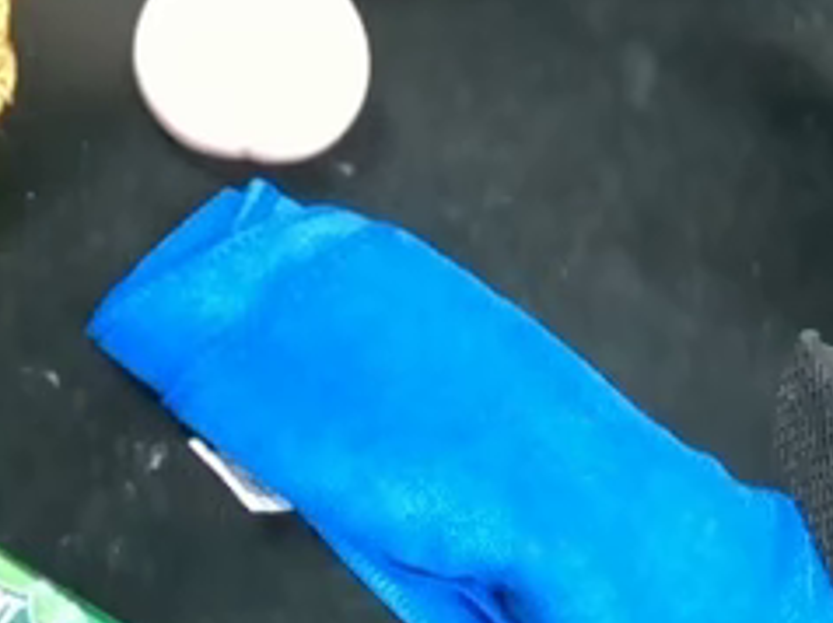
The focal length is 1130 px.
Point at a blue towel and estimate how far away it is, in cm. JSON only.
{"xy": [607, 579], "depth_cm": 26.5}
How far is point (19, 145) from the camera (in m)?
0.34
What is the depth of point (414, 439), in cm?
27.8
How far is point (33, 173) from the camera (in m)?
0.34
